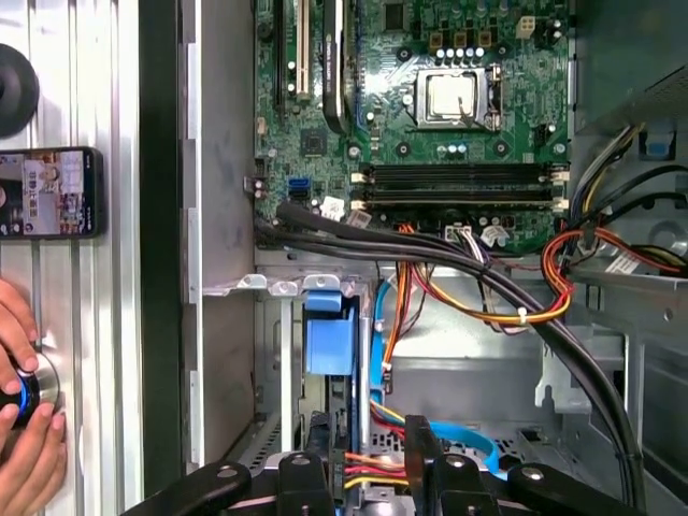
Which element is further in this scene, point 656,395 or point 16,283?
point 16,283

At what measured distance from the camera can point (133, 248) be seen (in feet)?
1.247

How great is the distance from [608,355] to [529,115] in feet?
0.652

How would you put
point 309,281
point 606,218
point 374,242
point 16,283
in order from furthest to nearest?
point 16,283 > point 606,218 > point 374,242 > point 309,281

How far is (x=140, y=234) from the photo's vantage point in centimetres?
19.4

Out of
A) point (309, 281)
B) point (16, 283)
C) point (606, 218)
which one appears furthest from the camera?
point (16, 283)

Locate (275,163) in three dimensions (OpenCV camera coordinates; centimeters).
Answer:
(-5.6, -8.1, 34.7)

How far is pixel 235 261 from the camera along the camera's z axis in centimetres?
31.8

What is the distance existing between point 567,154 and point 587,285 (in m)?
0.103

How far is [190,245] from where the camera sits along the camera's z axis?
0.199m

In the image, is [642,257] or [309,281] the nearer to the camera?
[309,281]

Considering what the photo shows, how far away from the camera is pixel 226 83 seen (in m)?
0.294

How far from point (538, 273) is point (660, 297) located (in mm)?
118

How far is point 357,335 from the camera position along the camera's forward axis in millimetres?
214

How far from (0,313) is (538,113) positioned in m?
0.477

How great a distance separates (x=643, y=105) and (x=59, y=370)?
514 millimetres

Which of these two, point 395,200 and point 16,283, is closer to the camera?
point 395,200

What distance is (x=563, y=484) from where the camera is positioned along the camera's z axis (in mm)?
99

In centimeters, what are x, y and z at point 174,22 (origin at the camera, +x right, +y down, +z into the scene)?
(-7.7, -10.9, 19.0)

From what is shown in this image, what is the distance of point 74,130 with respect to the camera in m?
0.382

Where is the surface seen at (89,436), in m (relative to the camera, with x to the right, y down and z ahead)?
(-0.237, 0.162, 0.391)

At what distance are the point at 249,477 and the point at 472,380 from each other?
286mm

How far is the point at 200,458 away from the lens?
0.661 ft
